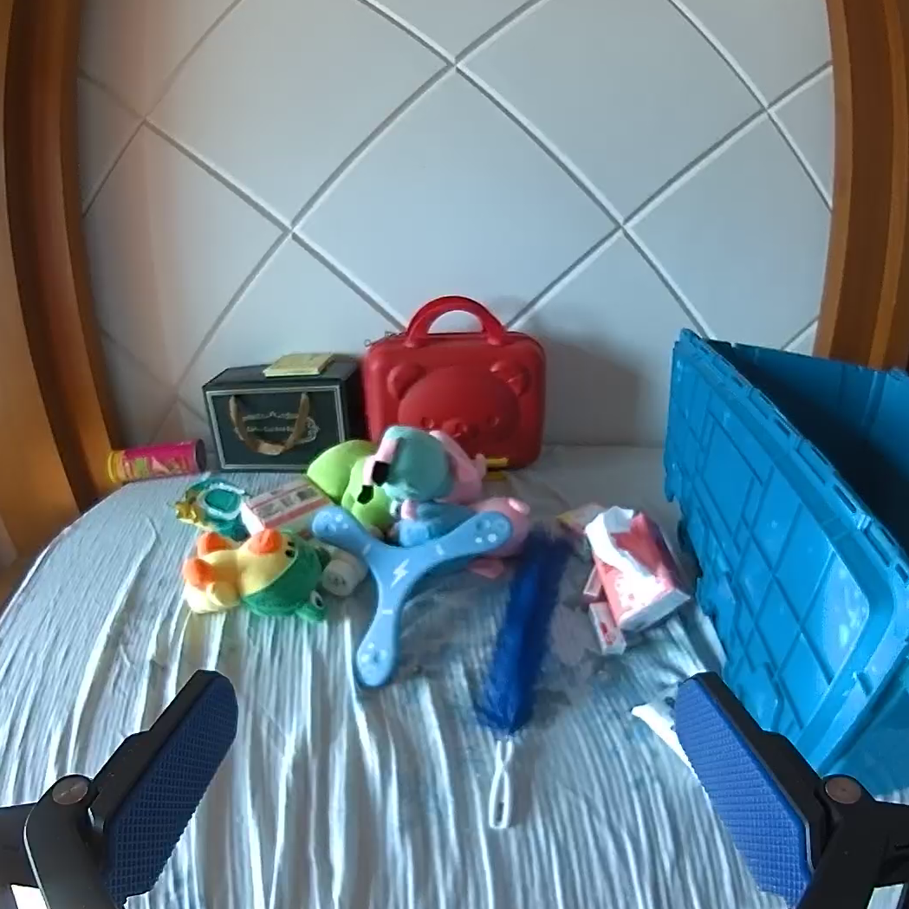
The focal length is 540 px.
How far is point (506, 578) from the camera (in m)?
0.707
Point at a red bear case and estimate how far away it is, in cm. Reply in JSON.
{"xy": [456, 396], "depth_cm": 83.5}
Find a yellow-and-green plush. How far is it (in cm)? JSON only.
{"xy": [252, 574], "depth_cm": 59.6}
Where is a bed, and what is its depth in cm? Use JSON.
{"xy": [382, 838], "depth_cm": 40.5}
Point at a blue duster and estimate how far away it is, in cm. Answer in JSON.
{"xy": [521, 630], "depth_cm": 59.4}
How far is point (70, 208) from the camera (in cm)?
69.6
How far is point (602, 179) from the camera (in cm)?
79.0
